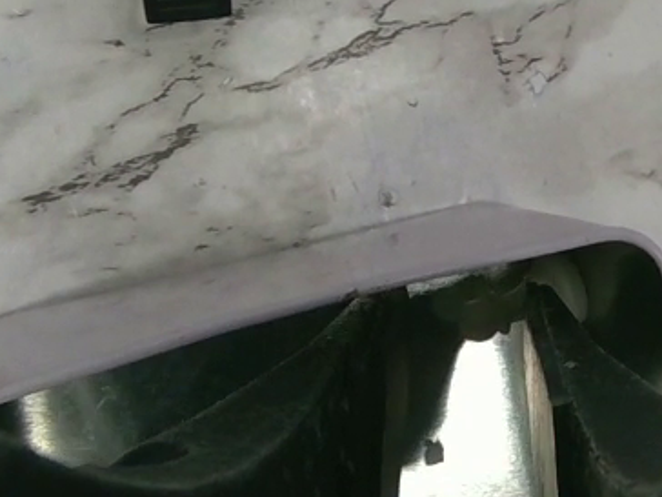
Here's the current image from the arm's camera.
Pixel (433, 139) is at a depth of 15.6 centimeters.
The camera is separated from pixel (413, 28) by 15.2 centimeters.
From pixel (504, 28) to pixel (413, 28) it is 1.9 centimeters.
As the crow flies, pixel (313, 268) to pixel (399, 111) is 3.5 centimeters.
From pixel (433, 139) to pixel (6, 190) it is 7.5 centimeters.
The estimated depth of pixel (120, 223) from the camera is 14.8 centimeters.
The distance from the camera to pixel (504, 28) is 15.6 centimeters.
